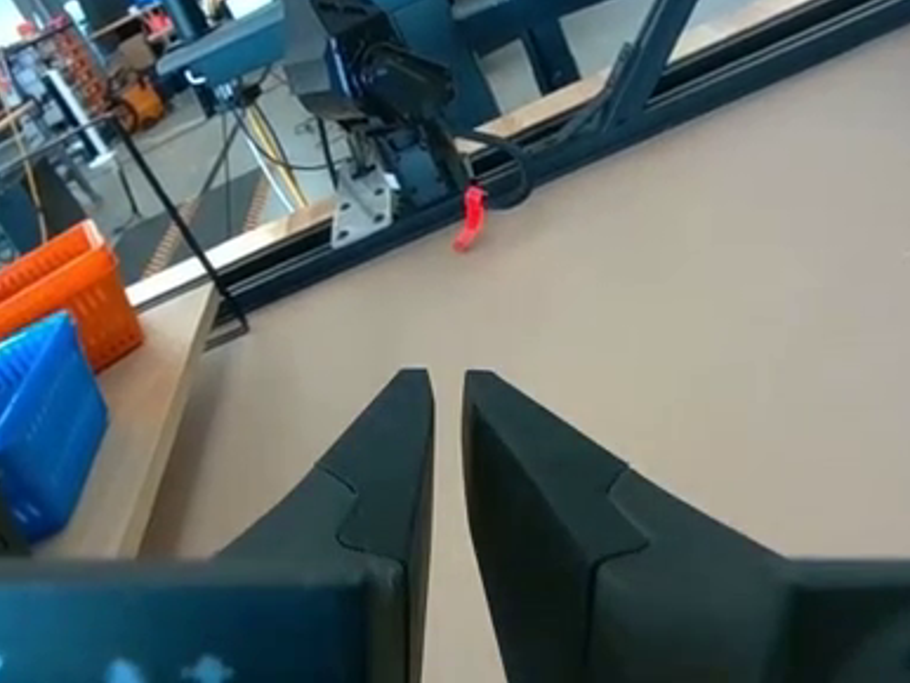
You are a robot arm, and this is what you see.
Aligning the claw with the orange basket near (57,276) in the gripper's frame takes 214 millimeters to the left and 114 millimeters down.
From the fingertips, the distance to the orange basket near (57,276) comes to 430 millimeters.
